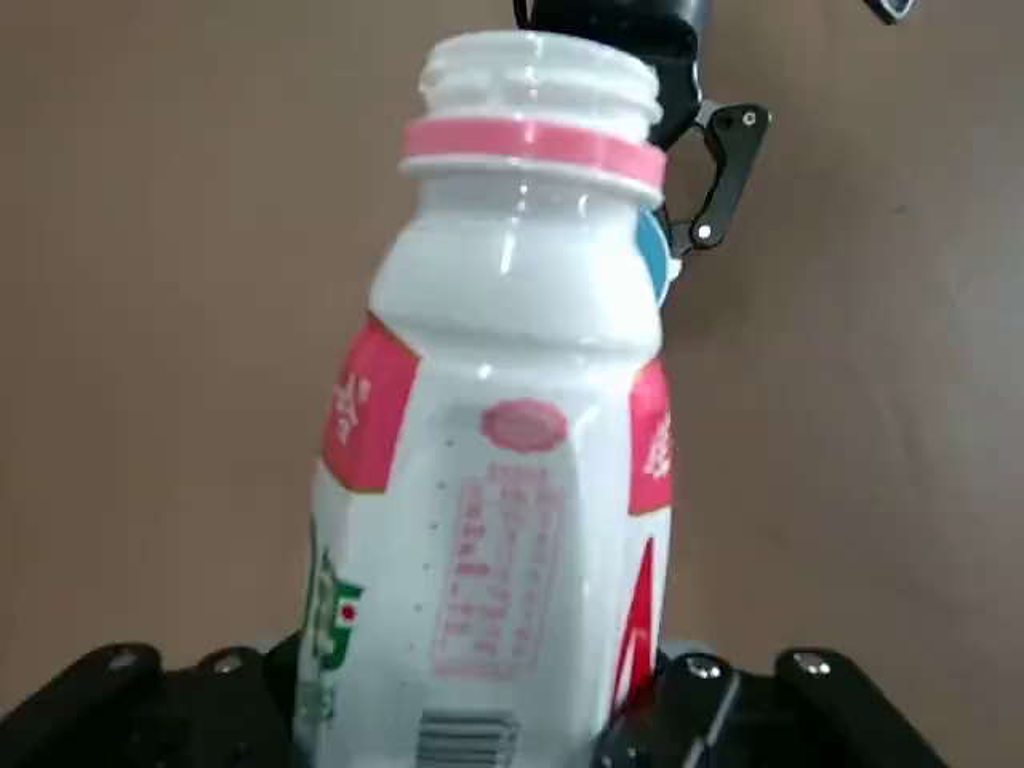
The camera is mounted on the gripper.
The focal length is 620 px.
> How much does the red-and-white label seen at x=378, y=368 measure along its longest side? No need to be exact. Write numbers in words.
two centimetres
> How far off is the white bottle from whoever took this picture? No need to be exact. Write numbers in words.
eight centimetres
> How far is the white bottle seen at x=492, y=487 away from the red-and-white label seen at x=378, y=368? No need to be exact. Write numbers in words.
two centimetres
